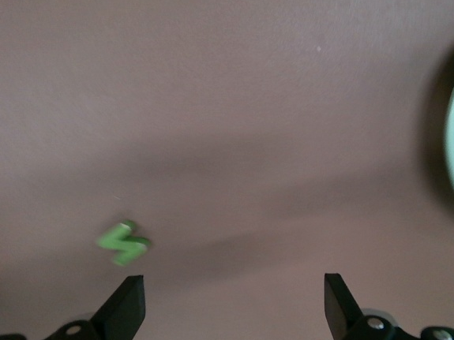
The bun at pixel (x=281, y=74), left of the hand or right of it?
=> bun not found
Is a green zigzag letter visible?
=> yes
